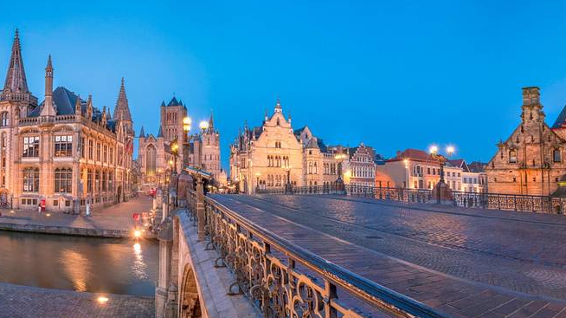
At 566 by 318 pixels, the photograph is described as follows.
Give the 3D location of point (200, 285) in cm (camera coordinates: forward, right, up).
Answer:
(547, -133, -204)

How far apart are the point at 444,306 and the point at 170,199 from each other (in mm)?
15196

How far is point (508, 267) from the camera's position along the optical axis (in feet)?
19.3

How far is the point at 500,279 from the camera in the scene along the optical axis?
5.09 meters

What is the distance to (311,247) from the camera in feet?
21.1

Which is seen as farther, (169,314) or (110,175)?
(110,175)

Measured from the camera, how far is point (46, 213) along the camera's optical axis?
43.1 m

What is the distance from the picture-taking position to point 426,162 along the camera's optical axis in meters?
67.5

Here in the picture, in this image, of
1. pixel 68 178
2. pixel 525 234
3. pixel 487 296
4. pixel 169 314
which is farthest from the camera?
pixel 68 178

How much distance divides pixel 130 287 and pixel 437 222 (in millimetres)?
19477

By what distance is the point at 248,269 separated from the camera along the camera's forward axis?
4.08 metres

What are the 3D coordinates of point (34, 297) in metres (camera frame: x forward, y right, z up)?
(18.16, -13.41, -7.47)

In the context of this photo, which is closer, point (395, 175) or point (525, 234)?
point (525, 234)

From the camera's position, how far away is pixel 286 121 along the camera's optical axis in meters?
61.8

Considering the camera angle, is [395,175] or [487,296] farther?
[395,175]

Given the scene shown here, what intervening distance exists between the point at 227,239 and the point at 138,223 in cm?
3647

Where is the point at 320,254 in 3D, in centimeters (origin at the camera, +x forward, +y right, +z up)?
(595, 66, -166)

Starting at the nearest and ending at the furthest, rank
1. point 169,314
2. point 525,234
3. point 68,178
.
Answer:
point 525,234 → point 169,314 → point 68,178

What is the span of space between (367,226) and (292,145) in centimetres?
5171

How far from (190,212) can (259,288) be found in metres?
8.53

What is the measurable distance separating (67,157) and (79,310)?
1363 inches

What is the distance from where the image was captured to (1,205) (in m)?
49.1

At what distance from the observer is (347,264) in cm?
537
